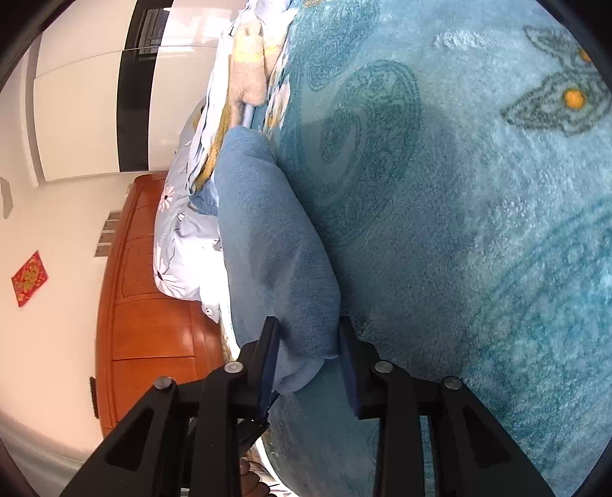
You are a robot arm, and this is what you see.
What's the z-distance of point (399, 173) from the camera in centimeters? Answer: 8.9cm
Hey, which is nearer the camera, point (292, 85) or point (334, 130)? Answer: point (334, 130)
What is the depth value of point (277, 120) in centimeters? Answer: 26.4cm
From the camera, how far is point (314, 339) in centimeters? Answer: 11.5cm
